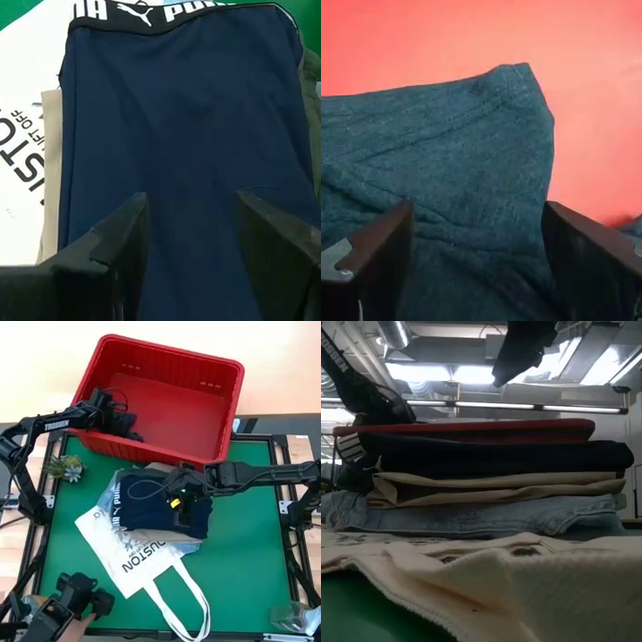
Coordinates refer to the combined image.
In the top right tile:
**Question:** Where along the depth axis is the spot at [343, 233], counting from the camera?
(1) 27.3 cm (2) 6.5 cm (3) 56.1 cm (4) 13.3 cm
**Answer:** (4)

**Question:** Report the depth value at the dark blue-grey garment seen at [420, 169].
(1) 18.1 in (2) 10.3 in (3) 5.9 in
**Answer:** (3)

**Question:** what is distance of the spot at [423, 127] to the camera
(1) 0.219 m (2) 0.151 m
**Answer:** (2)

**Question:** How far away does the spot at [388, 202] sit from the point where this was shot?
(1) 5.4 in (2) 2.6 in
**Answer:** (1)

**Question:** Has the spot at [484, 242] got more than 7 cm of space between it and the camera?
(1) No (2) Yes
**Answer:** (2)

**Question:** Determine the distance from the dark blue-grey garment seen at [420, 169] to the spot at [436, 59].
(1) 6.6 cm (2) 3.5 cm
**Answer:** (1)

